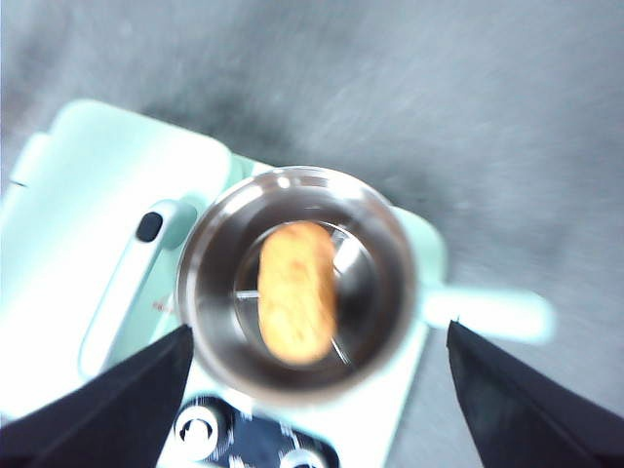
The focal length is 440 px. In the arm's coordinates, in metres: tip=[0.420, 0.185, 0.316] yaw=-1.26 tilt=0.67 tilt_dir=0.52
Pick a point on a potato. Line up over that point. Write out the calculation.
Potato: at (295, 277)
Where the gripper would land: (359, 351)
Offset right in the picture ~ -0.037 m
Offset up in the picture ~ 0.043 m
Picture right, in the arm's axes = (cos(yaw), sin(yaw)) = (cos(-1.26), sin(-1.26)) = (0.306, -0.952)
Picture up, in the arm's axes = (-sin(yaw), cos(yaw)) = (0.952, 0.306)
Move = offset right * picture right + offset up * picture up = -0.037 * (0.306, -0.952) + 0.043 * (0.952, 0.306) = (0.030, 0.048) m
New position = tip + move = (0.420, 0.185) + (0.030, 0.048) = (0.450, 0.233) m
Distance to move = sqrt(0.030**2 + 0.048**2) = 0.057 m
Lined up before the move (within 0.02 m)? 0.057 >= 0.02, so no
